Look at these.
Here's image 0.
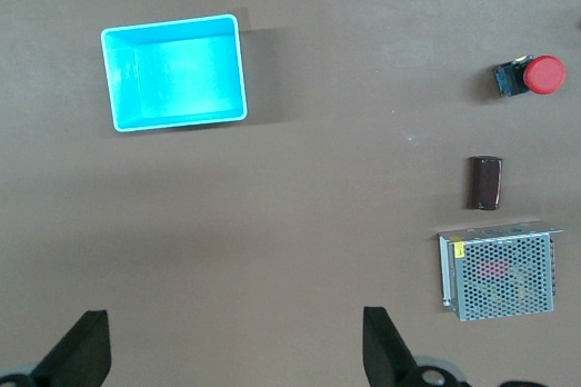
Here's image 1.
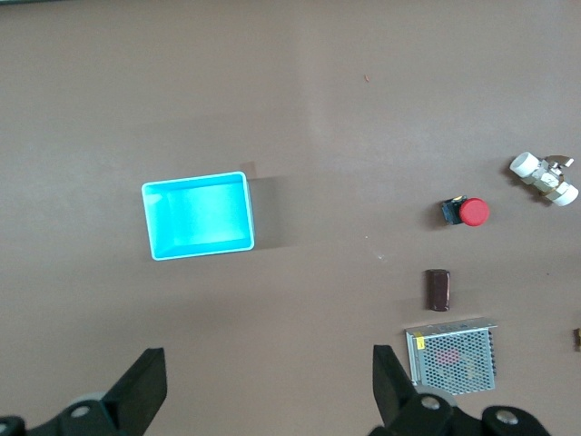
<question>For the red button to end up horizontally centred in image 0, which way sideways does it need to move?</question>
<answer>left</answer>
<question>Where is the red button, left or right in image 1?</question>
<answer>right</answer>
